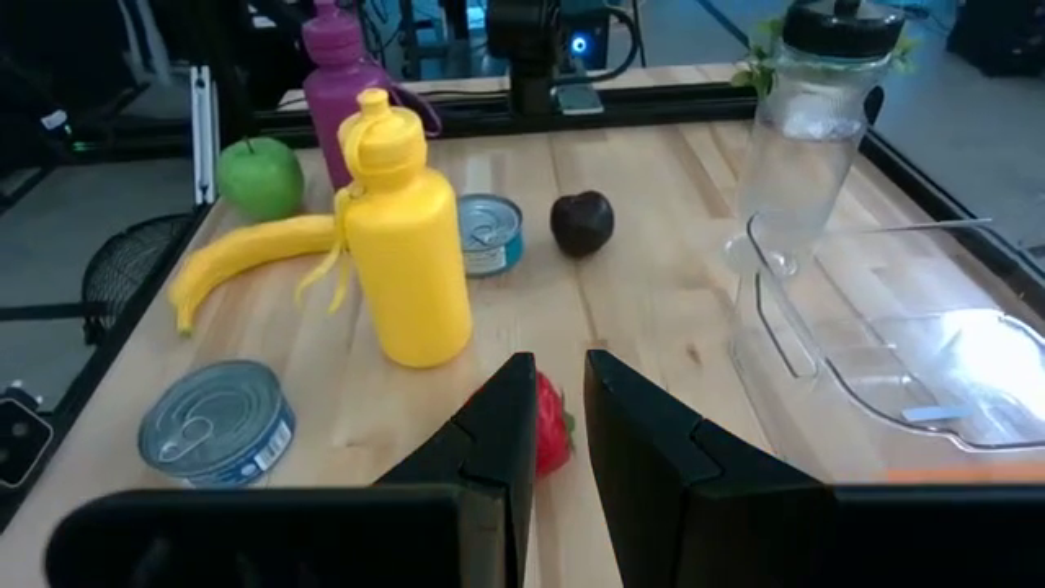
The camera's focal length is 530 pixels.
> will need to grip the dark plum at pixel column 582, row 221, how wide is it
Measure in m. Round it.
0.05m
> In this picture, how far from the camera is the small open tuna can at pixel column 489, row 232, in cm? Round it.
47cm
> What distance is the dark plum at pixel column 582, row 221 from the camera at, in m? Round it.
0.45m
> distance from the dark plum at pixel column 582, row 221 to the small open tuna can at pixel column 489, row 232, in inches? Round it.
3in
